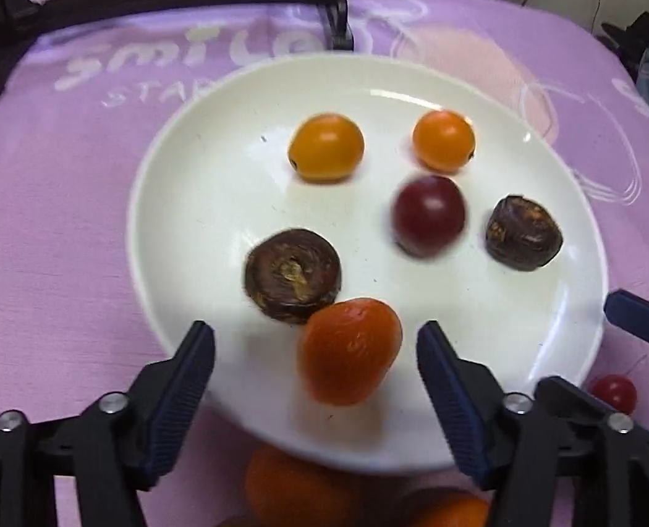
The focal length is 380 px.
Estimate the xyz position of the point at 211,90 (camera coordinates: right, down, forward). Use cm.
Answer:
(-6.7, -10.1, 20.0)

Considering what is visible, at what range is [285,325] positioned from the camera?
0.544 feet

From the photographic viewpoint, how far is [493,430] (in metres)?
0.072

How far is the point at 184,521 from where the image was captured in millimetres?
126

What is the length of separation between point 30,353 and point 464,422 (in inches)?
7.55

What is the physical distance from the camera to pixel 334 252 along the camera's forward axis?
16.4 centimetres

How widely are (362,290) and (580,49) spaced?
1.519ft

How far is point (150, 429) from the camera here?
0.225 feet

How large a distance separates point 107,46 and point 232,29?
0.119m

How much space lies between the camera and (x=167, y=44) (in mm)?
267

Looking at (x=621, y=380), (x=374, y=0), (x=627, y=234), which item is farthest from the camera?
(x=374, y=0)

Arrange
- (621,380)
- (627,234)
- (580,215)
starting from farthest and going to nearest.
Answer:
(627,234) > (580,215) > (621,380)

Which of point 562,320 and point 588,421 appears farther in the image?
point 562,320

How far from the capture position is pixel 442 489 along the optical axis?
14.4 centimetres

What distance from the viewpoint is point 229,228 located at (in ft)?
0.621

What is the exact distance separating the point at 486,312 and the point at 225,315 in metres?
0.129

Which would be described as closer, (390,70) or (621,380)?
(621,380)

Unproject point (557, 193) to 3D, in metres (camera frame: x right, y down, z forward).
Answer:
(0.150, -0.042, 0.208)

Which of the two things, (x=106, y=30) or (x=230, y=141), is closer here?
(x=230, y=141)

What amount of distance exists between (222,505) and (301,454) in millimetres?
54

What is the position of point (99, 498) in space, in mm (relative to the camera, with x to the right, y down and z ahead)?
(-37, 41, 47)

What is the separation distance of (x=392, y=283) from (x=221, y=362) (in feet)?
0.298

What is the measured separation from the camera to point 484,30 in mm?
324
